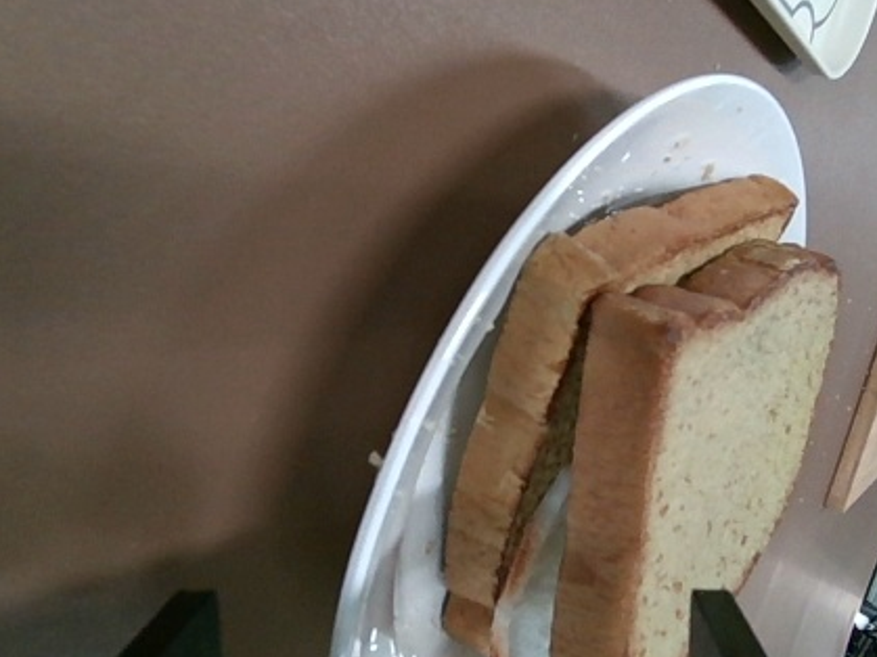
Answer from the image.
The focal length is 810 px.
Input: Quick sanity check: is the bread located at [702, 375] closer than 0.092 meters to the end effector tips? Reply YES or NO.
Output: YES
